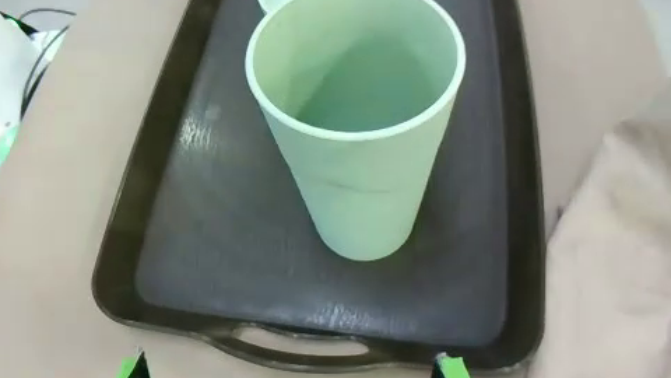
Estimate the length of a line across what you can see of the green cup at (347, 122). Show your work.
Physical span ≈ 8.1 cm
Edges: (282, 153), (465, 68)
Span in pixels = √((465 − 282)² + (153 − 68)²) = 202 px
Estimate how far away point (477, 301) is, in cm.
29.4
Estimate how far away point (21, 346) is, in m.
0.343
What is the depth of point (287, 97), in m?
0.239
